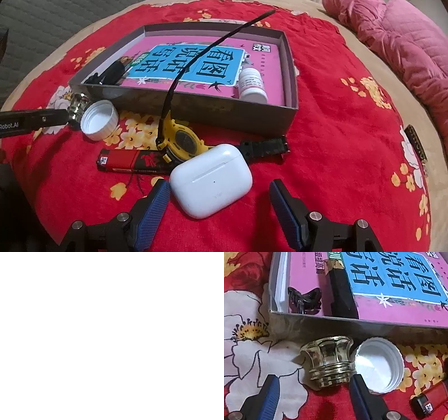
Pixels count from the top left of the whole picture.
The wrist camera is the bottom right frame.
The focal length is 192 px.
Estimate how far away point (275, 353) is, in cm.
15.4
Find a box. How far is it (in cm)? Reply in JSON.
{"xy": [367, 327], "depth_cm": 14.9}
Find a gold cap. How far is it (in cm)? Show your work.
Pixel: (328, 362)
Edge pixels: (323, 338), (335, 385)
Size in pixels = sqrt((335 - 323)**2 + (385 - 338)**2) = 49 px
Actual size ~ 3.5 cm
Depth = focal length * actual size / size in pixels = 192 * 3.5 / 49 = 13.7 cm
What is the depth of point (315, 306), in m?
0.166
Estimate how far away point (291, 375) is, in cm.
14.4
